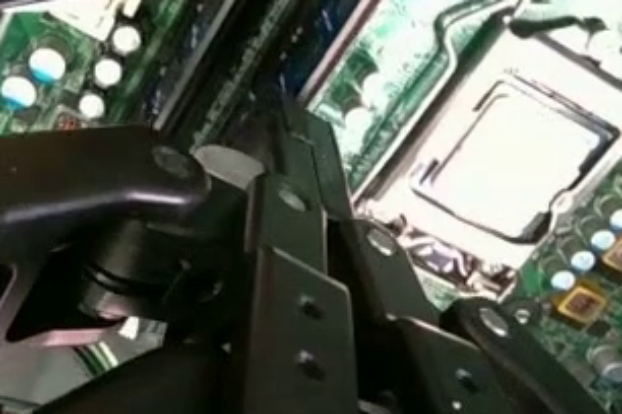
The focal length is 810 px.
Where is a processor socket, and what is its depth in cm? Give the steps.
Pixel: (519, 132)
Edge pixels: (430, 234), (585, 56)
Size in pixels = √((585 − 430)² + (234 − 56)²) = 236 px
Actual size ≈ 5.5 cm
Distance from the camera = focal length × actual size ÷ size in pixels = 810 × 5.5 ÷ 236 = 18.9 cm
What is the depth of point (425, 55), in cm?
18.2
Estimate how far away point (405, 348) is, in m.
0.098
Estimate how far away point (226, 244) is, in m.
0.116
